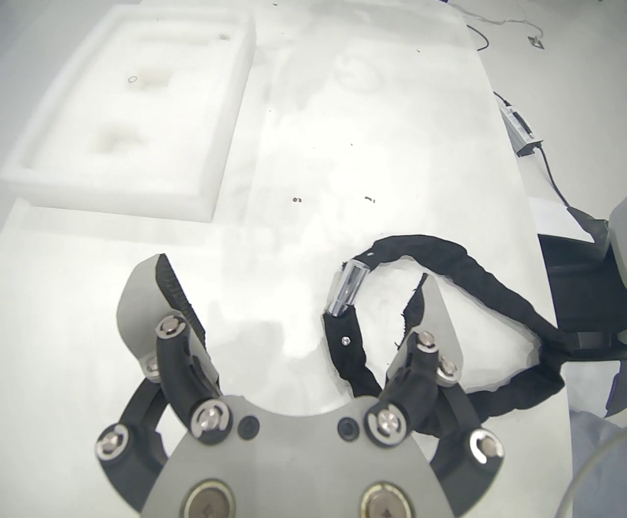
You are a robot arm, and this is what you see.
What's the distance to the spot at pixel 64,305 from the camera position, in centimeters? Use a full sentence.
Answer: The camera is separated from the spot at pixel 64,305 by 19.6 cm.
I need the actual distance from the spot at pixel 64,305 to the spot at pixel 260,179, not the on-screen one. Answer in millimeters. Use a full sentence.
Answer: The vector from the spot at pixel 64,305 to the spot at pixel 260,179 has a length of 219 mm.
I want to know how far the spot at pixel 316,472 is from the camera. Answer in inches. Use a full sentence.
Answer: The distance from the camera to the spot at pixel 316,472 is 2.0 in.
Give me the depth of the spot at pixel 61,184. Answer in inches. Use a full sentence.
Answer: The distance from the camera to the spot at pixel 61,184 is 7.7 in.
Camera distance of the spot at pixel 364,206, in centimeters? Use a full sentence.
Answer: The depth of the spot at pixel 364,206 is 25.5 cm.
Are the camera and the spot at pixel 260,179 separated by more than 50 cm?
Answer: Nope
